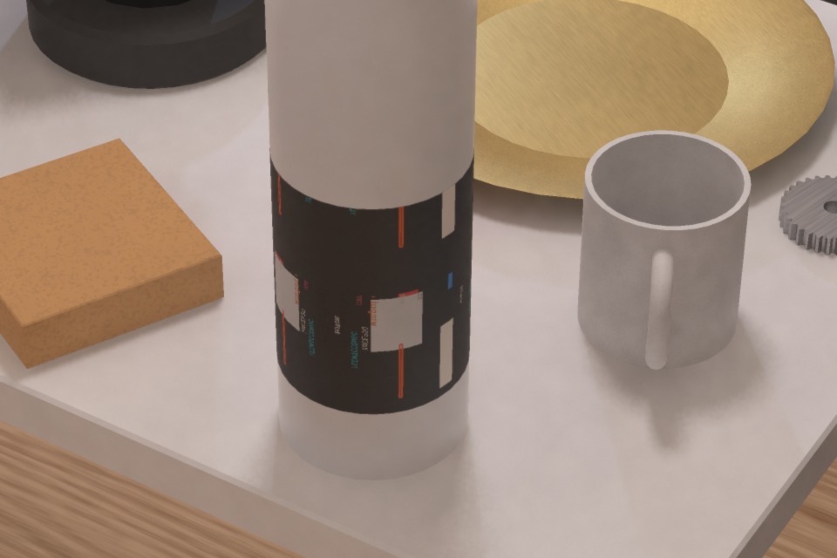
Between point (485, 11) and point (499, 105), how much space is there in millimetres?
88

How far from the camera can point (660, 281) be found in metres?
1.269

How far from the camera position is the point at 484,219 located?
1420 millimetres

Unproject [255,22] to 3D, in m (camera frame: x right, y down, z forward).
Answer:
(-0.088, -0.138, 1.511)

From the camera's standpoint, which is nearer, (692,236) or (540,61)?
(692,236)

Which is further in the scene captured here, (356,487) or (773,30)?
(773,30)

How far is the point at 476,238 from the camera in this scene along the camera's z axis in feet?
4.617

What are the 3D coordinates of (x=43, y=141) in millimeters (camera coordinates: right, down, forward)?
(-197, -72, 1469)

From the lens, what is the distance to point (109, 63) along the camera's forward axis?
1494 millimetres

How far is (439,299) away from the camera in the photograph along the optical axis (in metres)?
1.217

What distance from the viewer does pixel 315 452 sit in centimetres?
127.0

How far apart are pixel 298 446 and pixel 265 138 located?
0.811ft

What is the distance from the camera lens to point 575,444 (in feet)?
4.229

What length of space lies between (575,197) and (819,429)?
0.186 meters

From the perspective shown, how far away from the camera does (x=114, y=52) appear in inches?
58.64

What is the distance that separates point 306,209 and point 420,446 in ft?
0.463

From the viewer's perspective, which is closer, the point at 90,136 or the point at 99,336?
the point at 99,336
